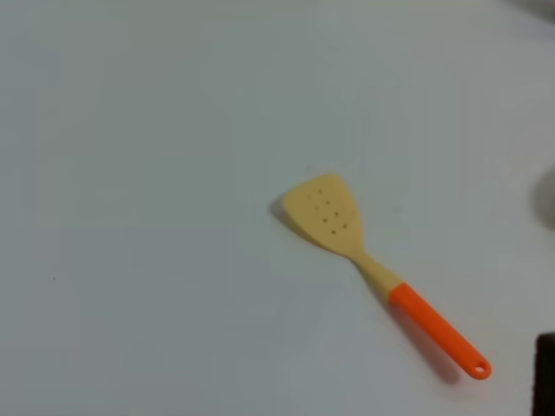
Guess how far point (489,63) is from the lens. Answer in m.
0.614m
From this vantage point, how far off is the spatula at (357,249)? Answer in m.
0.463m
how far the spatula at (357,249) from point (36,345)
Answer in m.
0.218m
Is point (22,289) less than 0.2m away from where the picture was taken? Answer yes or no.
no
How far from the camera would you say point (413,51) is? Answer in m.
0.622m
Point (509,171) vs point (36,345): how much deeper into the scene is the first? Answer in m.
0.114m
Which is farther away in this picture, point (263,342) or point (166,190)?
point (166,190)
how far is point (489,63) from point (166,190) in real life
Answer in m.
0.323m
